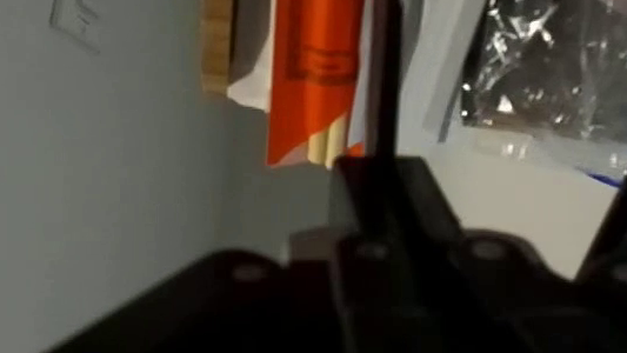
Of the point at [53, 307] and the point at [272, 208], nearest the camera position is the point at [53, 307].
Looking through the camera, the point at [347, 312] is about 4.2 in away.
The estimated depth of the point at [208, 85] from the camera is 9.7 in.
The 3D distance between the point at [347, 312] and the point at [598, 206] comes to 29.5 in.
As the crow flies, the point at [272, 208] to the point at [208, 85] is 27.7 in.
